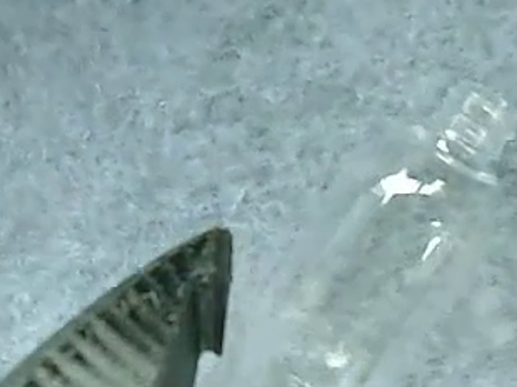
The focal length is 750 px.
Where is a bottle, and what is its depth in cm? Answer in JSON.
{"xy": [404, 246], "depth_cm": 21.7}
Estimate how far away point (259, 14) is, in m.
0.234
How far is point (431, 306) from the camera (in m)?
0.215
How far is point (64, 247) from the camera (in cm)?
27.6
